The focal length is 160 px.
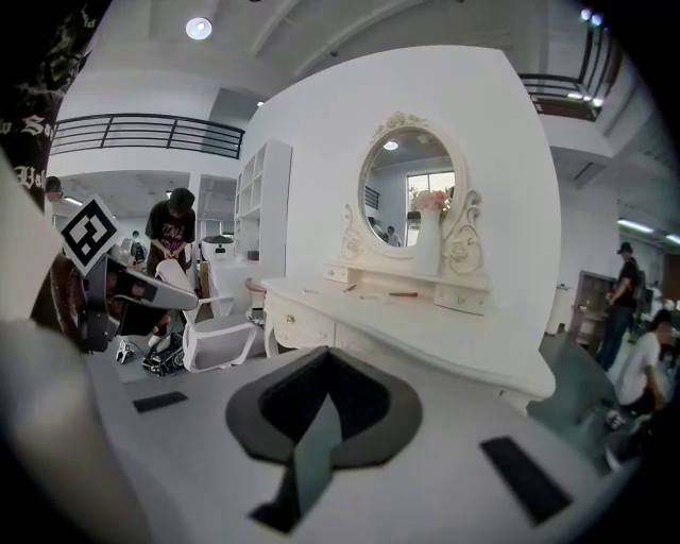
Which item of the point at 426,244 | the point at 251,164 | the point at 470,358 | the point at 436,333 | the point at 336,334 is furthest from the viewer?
the point at 251,164

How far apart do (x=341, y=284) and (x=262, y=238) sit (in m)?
0.882

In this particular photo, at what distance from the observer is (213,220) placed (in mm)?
2888

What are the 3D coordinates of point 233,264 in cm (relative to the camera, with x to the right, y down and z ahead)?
(-91.6, -6.5, 129.8)

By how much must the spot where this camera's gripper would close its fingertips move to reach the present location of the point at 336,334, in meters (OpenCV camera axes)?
(0.009, 0.122, 0.321)

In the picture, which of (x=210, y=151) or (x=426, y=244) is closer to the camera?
(x=426, y=244)

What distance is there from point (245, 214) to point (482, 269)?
1897mm

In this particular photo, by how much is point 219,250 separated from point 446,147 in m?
2.856

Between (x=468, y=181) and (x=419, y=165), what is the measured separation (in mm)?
225

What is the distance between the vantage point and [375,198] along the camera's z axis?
75.1cm

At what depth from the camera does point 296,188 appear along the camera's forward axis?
1240 millimetres

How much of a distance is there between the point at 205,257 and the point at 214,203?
5.059ft

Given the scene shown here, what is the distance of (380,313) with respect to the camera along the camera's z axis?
0.414 metres

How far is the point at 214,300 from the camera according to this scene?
1053mm

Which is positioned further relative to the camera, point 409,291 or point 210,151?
point 210,151

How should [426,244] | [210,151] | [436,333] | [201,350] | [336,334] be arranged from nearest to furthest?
[436,333], [336,334], [426,244], [201,350], [210,151]

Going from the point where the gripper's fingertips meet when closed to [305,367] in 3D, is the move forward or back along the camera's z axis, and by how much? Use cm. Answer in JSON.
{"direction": "back", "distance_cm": 2.5}

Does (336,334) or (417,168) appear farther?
(417,168)

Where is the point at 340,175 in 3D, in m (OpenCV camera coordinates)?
(0.031, -0.574, 0.881)

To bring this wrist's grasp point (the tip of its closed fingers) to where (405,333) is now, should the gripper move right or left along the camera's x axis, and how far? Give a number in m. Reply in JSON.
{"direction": "right", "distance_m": 0.158}

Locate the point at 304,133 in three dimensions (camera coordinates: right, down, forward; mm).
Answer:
(-269, -1201, 1130)

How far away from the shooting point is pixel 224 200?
295.1 cm

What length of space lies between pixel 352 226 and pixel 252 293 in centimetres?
80.8

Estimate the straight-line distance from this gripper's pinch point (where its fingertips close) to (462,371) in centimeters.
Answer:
25.5

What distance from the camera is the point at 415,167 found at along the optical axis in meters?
0.593

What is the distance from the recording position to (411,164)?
1.984 ft

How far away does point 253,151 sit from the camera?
2137 millimetres
